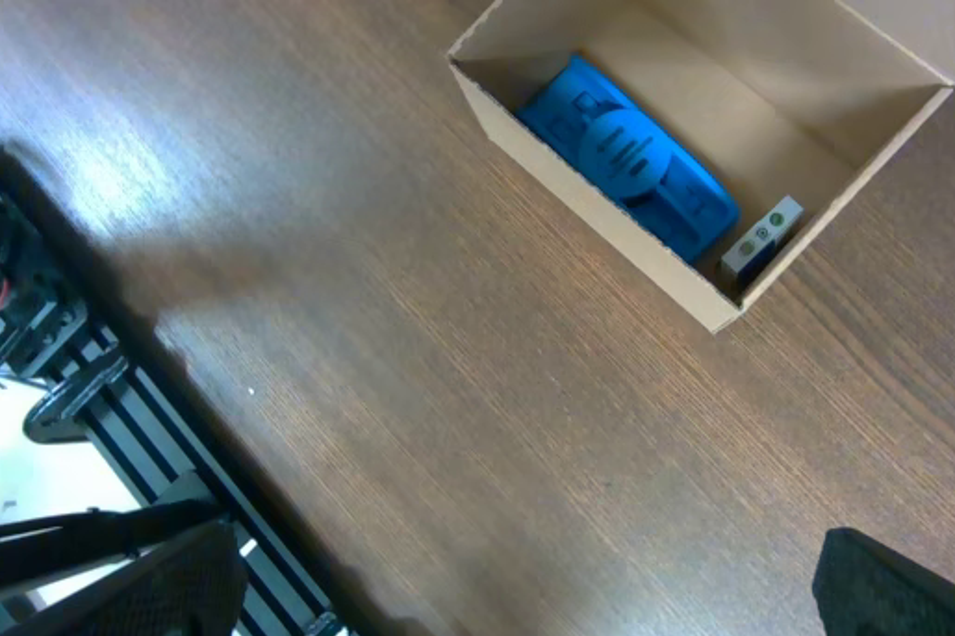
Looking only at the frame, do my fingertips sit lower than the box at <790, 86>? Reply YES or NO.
YES
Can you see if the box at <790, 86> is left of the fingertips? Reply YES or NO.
NO
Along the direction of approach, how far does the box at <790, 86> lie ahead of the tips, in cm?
30.3 centimetres
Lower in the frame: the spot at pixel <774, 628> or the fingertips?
the spot at pixel <774, 628>
